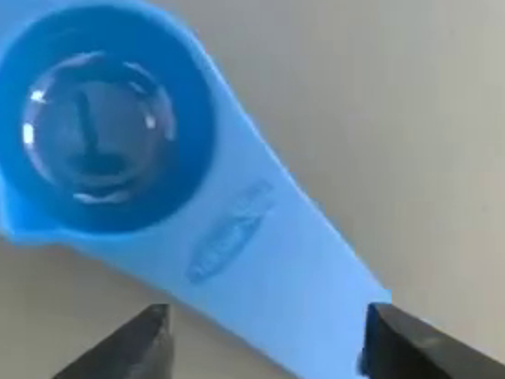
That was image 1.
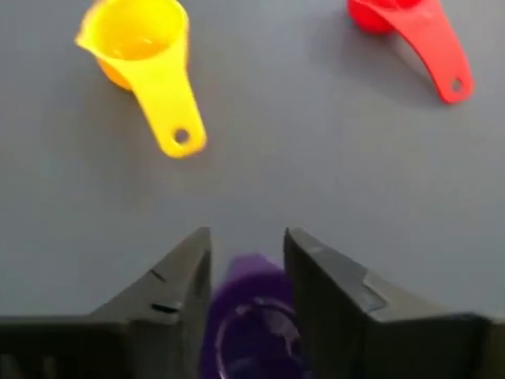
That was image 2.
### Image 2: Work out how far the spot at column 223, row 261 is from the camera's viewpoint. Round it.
I'd say 21 cm.

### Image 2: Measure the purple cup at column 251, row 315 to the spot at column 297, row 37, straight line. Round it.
It comes to 22 cm.

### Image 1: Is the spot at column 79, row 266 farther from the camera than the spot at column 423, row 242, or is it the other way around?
Looks like the spot at column 423, row 242.

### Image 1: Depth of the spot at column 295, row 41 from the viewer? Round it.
It's roughly 18 cm from the lens.

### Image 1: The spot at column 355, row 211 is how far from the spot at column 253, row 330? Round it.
~5 cm

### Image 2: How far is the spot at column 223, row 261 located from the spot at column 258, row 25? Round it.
~20 cm

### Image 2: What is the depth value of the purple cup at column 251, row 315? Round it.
Close to 19 cm.

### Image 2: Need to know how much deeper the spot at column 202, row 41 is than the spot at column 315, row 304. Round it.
The spot at column 202, row 41 is 20 cm farther back.

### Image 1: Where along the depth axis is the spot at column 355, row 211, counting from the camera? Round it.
Approximately 18 cm.

